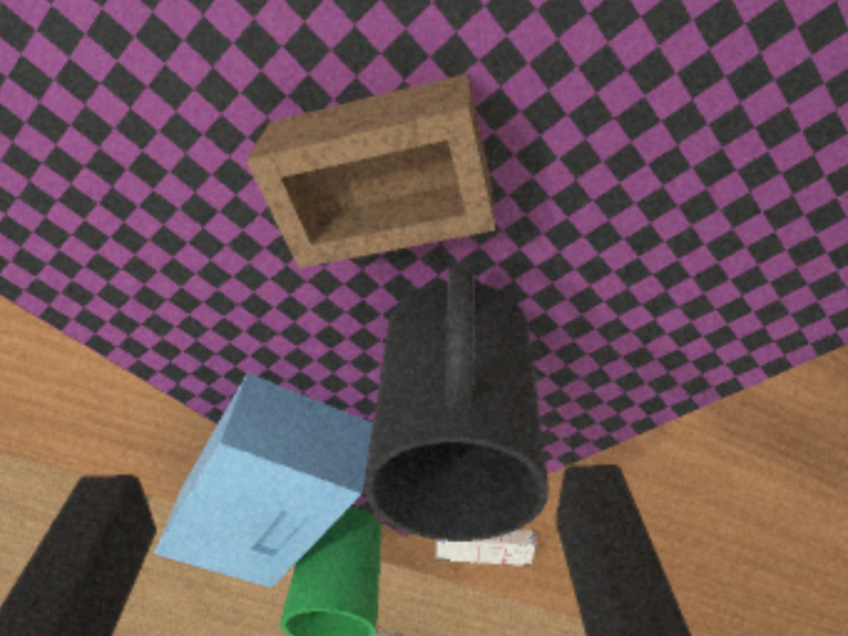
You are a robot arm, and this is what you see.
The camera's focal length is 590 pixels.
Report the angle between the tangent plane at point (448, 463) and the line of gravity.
About 0 deg.
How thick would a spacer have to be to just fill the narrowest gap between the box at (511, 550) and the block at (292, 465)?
About 89 millimetres.
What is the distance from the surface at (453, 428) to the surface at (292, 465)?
About 124 millimetres.
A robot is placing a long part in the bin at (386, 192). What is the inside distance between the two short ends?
About 60 millimetres.
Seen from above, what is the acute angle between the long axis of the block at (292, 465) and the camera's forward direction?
About 27 deg.
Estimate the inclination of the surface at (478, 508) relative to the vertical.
About 0 deg.
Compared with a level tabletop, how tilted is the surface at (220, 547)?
About 0 deg.
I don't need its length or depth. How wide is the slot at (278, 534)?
About 15 millimetres.
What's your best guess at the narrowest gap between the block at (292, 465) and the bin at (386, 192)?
About 107 millimetres.
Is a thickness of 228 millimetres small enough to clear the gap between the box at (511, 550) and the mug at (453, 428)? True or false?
False.
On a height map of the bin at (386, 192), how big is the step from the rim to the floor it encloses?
About 24 millimetres.
